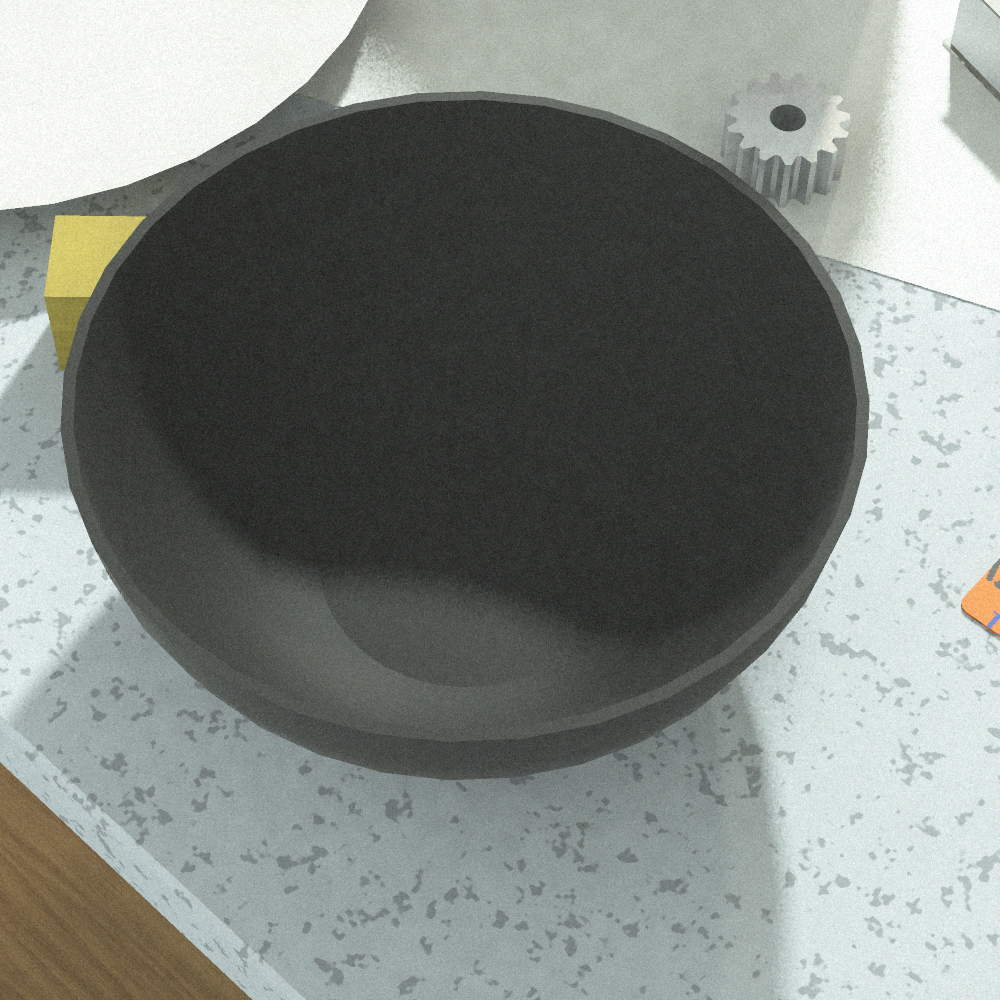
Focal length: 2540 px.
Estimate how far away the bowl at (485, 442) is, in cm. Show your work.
Physical size ≈ 18.9 cm
Edges: (118, 251), (801, 606)
Size in the image = √((801 − 118)² + (606 − 251)²) = 770 px
Distance = focal length × physical size ÷ size in the image = 2540 × 18.9 ÷ 770 = 62.3 cm
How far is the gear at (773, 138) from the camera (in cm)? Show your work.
Physical size ≈ 3.5 cm
Edges: (723, 132), (845, 147)
Size in the image = √((845 − 723)² + (147 − 132)²) = 123 px
Distance = focal length × physical size ÷ size in the image = 2540 × 3.5 ÷ 123 = 72.3 cm
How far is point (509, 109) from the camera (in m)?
0.651
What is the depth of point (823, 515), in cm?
60.4
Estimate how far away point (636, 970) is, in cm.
60.0
